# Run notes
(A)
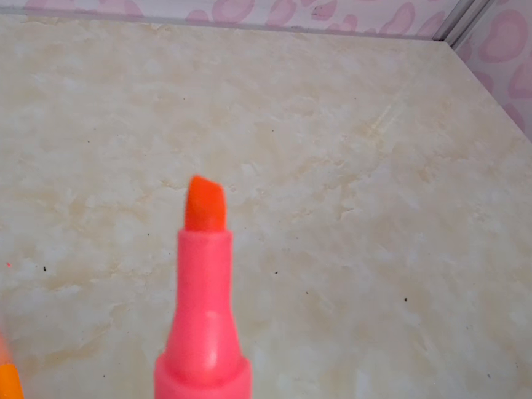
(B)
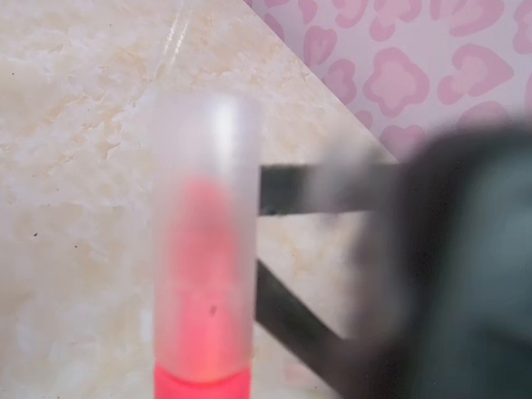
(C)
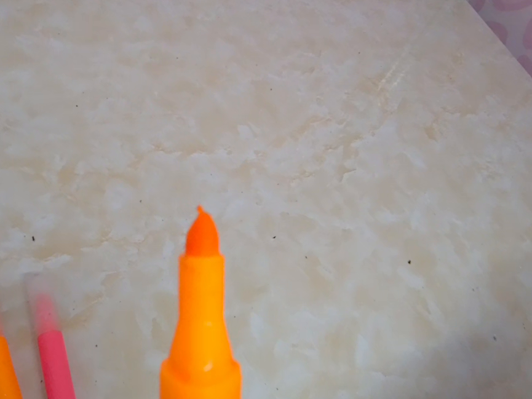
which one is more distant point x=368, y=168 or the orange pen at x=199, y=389 point x=368, y=168
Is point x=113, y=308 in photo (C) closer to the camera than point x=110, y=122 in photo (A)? Yep.
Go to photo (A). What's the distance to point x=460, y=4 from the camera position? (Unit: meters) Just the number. 0.766
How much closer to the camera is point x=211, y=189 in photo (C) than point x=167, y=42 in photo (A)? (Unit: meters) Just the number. 0.136
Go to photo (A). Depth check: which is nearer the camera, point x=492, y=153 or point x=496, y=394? point x=496, y=394
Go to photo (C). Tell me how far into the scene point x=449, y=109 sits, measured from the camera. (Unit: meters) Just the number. 0.538
